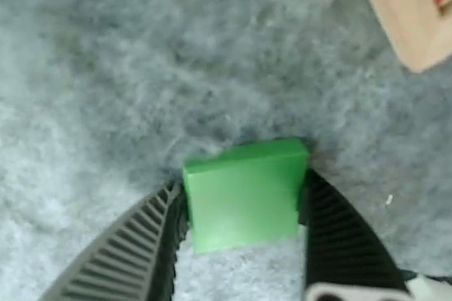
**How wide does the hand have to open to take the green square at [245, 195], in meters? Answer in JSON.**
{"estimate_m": 0.036}

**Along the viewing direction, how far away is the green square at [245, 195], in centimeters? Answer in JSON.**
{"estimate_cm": 11.4}

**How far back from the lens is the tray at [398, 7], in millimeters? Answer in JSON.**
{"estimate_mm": 84}

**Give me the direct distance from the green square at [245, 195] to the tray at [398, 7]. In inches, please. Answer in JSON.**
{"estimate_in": 2.5}

